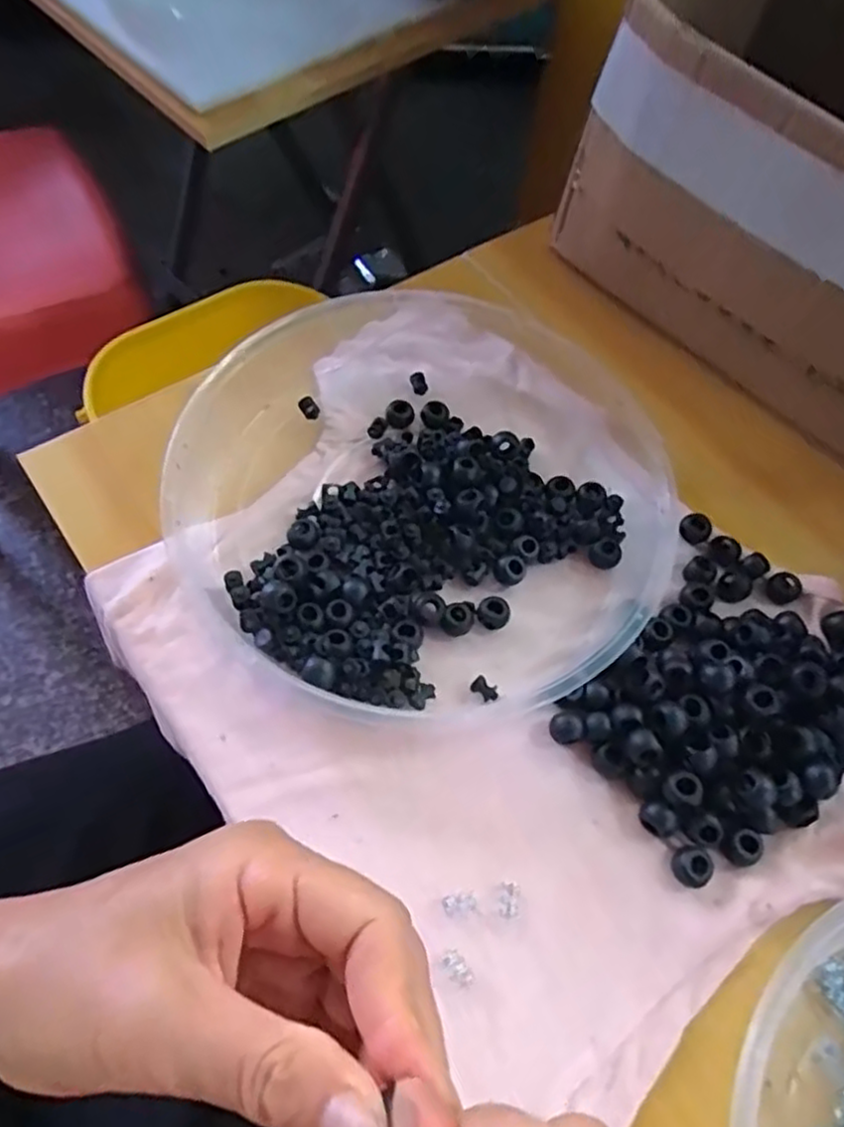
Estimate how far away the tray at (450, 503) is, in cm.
35.5
